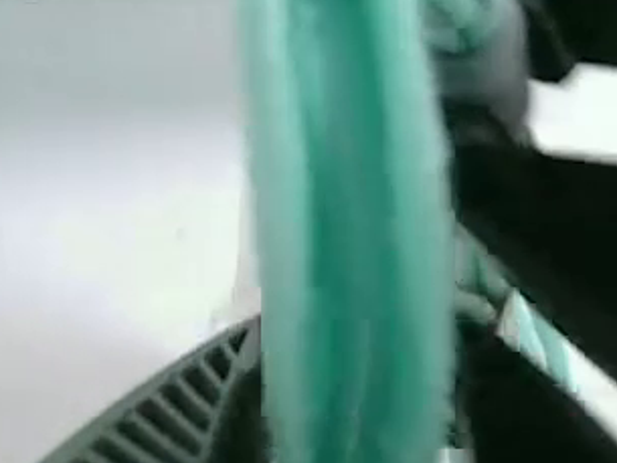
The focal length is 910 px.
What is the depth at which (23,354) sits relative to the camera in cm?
30.6

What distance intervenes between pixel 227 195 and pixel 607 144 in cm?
16.5

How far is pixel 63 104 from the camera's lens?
0.392 meters

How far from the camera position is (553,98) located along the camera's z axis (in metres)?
0.410

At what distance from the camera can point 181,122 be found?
1.269ft

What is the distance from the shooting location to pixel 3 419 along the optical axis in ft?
0.948

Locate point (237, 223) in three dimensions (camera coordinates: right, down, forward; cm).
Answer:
(-2.7, -0.3, 34.8)

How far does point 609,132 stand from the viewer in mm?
394

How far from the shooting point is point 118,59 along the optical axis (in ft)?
1.358

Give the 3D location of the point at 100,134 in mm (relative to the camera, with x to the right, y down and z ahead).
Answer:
(-87, -41, 380)

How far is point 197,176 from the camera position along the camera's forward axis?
14.35 inches

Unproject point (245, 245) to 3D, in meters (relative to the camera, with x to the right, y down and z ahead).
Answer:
(-0.023, 0.005, 0.341)

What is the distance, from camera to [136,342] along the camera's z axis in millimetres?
310
